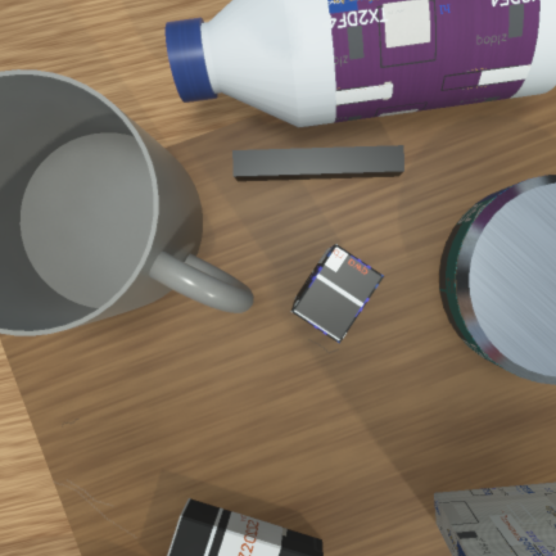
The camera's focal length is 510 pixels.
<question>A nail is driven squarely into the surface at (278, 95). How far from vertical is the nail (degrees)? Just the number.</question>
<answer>64</answer>
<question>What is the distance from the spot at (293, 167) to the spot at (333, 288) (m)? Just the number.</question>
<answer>0.078</answer>
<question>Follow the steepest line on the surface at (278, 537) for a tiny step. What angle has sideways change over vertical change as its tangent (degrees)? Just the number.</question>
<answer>0</answer>
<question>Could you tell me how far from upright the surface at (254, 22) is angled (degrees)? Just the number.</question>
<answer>59</answer>
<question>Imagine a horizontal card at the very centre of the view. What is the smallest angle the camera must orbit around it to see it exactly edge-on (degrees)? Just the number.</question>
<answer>86</answer>
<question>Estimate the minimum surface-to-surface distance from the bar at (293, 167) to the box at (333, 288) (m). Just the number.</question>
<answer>0.032</answer>
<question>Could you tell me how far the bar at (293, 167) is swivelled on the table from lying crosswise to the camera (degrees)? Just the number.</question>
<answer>2</answer>
